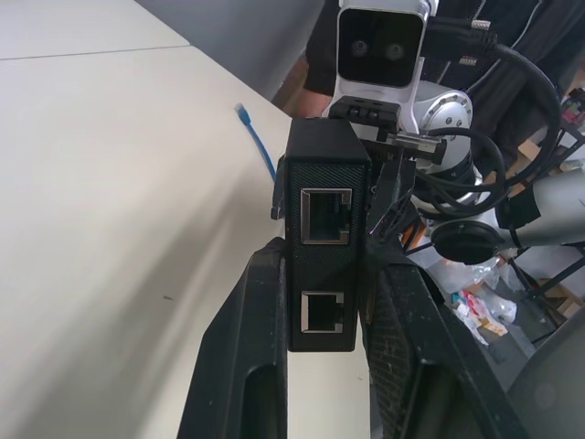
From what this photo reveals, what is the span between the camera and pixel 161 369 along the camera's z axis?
19.2 cm

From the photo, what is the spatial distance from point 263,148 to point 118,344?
333 mm

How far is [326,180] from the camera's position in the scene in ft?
0.277

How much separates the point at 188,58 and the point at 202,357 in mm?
592

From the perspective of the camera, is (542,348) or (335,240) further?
(542,348)

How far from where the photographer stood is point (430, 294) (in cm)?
7.3

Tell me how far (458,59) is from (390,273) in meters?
0.146

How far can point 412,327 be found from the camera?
62mm

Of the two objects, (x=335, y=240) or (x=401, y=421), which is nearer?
(x=401, y=421)

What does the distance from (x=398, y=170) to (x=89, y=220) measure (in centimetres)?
19.2

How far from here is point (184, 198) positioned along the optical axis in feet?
0.997

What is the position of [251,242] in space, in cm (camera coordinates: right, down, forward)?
(-3.5, 1.9, 31.7)

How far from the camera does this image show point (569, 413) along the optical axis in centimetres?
24.7

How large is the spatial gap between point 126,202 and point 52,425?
0.152 meters

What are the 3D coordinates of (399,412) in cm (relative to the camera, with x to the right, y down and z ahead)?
(1.9, 3.4, 6.4)

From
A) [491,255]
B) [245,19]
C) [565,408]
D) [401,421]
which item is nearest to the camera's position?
[401,421]

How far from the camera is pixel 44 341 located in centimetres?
16.7

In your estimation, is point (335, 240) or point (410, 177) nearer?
point (335, 240)

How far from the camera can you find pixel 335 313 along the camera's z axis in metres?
0.092

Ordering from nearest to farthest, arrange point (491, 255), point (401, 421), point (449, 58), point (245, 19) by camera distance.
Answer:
point (401, 421) < point (449, 58) < point (491, 255) < point (245, 19)

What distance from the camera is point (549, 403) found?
0.262m

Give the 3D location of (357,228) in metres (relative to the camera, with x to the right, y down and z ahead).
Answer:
(0.016, 0.002, 0.086)

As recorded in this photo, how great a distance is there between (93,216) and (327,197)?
0.204 m
